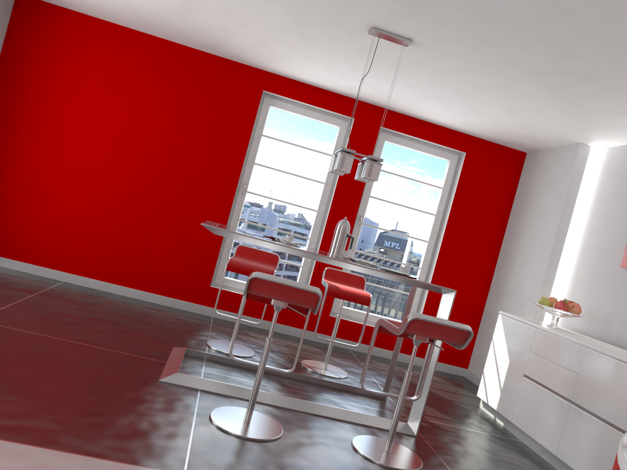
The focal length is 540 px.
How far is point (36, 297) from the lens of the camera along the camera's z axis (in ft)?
14.7

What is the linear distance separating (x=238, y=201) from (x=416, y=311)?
231 centimetres

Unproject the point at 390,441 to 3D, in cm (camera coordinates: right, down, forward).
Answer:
(44, 119, 312)

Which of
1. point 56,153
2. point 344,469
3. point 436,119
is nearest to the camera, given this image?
point 344,469

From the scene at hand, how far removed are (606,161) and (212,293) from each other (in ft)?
13.2

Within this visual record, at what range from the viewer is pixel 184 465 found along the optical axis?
2.36 m

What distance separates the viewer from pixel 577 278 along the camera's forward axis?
4.99m

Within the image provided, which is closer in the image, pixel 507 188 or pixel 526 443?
pixel 526 443

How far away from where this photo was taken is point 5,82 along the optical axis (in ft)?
17.2

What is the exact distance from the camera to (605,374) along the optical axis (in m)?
3.42

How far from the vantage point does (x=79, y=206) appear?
539cm

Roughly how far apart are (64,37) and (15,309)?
2812 millimetres

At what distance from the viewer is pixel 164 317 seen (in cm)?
500

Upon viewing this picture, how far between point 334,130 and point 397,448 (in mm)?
3573

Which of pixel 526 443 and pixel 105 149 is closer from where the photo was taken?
pixel 526 443

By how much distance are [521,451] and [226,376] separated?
2163mm

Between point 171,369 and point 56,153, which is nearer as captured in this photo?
point 171,369

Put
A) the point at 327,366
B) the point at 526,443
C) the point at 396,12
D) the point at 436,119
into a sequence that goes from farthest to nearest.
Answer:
the point at 436,119
the point at 327,366
the point at 526,443
the point at 396,12

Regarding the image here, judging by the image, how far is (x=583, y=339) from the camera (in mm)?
4013

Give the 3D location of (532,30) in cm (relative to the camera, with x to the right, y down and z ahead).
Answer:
(128, -120, 318)

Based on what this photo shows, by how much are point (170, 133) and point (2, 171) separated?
1.64 metres

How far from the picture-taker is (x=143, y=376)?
3321 millimetres

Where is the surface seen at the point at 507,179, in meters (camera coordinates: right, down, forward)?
(2.16, -0.62, 6.05)
